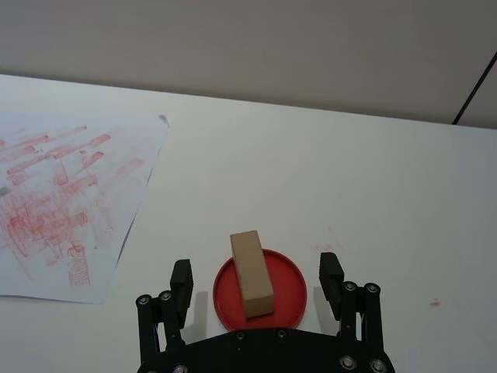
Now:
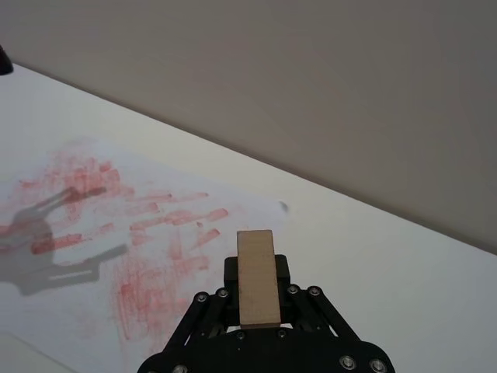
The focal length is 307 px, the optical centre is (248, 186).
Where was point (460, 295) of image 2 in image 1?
[314, 146]
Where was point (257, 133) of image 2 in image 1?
[123, 65]
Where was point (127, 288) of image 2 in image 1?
[17, 219]
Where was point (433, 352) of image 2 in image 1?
[297, 188]
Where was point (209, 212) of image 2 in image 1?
[89, 140]
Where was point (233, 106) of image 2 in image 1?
[91, 43]
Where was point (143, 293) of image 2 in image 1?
[34, 219]
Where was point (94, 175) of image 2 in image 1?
out of view
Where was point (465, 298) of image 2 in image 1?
[317, 147]
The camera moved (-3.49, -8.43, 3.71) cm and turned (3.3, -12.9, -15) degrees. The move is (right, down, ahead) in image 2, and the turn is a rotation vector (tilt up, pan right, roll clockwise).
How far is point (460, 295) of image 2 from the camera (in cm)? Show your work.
Same point in image 1: (314, 146)
Lens distortion: small
Corrected for the turn = (314, 146) rotated by (-3.3, 12.9, 15) degrees = (397, 191)
Shift in y = 191 - 295 = -104 px
Pixels from centre = 191 - 186 = 5 px
Depth = (focal length × move down - pixels from centre × move ahead) / shift = (307 × (-8.43) - 5 × 3.71) / (-104) = (-2588.01 - 18.55) / (-104) = -2606.56 / (-104) = 25.1 cm
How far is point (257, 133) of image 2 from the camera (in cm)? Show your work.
Same point in image 1: (123, 65)
Lens distortion: small
Corrected for the turn = (123, 65) rotated by (-3.3, 12.9, 15) degrees = (229, 73)
Shift in y = 73 - 133 = -60 px
Pixels from centre = 73 - 186 = -113 px
Depth = (focal length × move down - pixels from centre × move ahead) / shift = (307 × (-8.43) - (-113) × 3.71) / (-60) = (-2588.01 - (-419.23)) / (-60) = -2168.78 / (-60) = 36.1 cm
